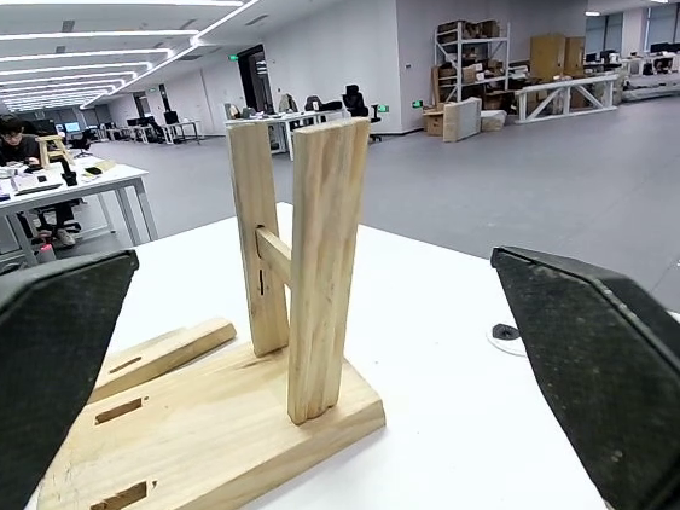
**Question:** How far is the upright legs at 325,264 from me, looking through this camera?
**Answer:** 216 millimeters

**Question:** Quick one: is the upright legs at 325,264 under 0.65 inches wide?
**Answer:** No

